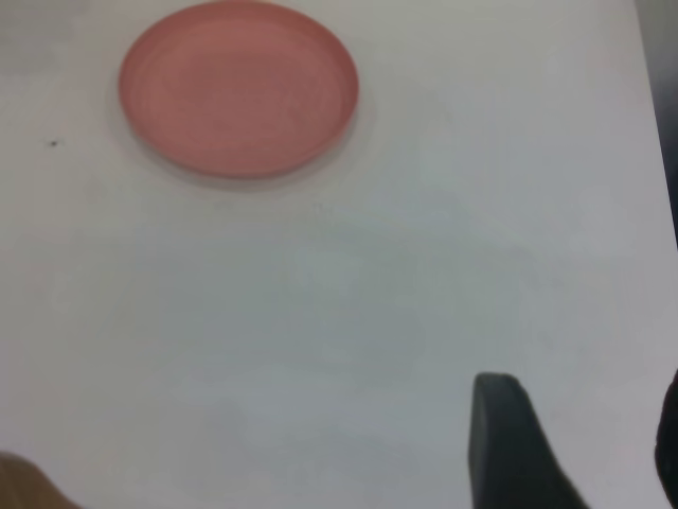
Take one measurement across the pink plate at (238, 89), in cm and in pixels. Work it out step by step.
Real size: about 20.2 cm
Opposite edges: (121, 74), (355, 103)
Size in the image = sqrt((355 - 121)^2 + (103 - 74)^2) = 236 px
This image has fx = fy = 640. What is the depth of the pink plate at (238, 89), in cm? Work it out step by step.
Distance from the camera = focal length * real size / size in the image = 640 * 20.2 / 236 = 54.8 cm
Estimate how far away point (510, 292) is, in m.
0.489
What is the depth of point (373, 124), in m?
0.564
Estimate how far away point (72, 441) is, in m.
0.413
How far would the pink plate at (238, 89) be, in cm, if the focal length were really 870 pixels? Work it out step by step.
Distance from the camera = focal length * real size / size in the image = 870 * 20.2 / 236 = 74.5 cm
